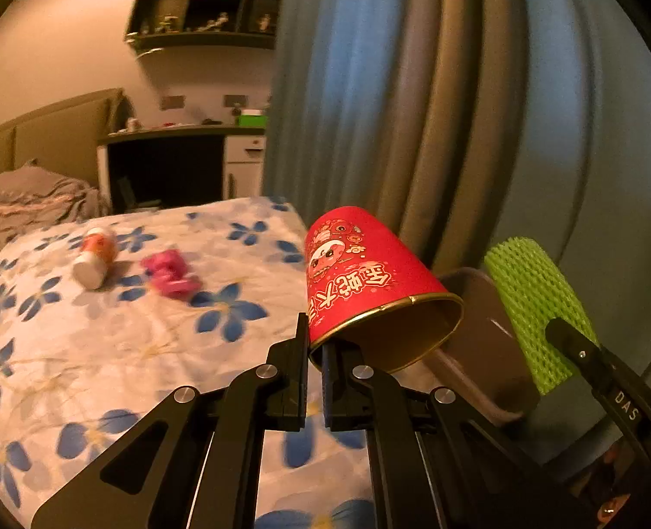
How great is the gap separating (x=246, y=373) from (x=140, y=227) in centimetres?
53.9

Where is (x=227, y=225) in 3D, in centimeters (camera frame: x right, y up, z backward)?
(-20.8, 8.2, -52.7)

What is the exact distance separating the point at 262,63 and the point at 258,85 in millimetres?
184

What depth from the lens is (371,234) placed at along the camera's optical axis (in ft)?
0.451

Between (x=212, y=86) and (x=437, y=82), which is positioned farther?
(x=212, y=86)

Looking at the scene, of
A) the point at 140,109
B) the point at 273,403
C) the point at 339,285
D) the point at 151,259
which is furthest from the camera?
the point at 140,109

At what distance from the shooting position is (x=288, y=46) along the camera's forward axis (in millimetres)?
898

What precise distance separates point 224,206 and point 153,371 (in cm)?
45.9

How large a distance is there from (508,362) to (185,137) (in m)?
1.643

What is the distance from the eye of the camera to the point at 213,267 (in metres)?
0.389

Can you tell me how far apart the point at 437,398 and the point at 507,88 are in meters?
0.462

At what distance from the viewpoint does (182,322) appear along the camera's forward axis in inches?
11.01

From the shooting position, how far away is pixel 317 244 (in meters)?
0.144

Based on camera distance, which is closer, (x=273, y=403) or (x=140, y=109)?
(x=273, y=403)

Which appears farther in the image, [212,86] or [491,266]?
[212,86]

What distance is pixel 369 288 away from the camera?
0.340 ft

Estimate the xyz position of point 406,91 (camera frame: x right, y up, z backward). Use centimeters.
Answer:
(16.0, 33.2, -41.3)

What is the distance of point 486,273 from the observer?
16.80 inches

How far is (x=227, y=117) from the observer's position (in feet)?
5.238

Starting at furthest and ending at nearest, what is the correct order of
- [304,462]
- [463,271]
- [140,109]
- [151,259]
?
[140,109] > [463,271] > [151,259] > [304,462]

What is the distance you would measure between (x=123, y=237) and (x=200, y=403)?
0.512 m

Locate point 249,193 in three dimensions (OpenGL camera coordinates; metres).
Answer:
(-0.429, 0.398, -1.404)

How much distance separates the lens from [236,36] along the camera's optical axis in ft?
3.666
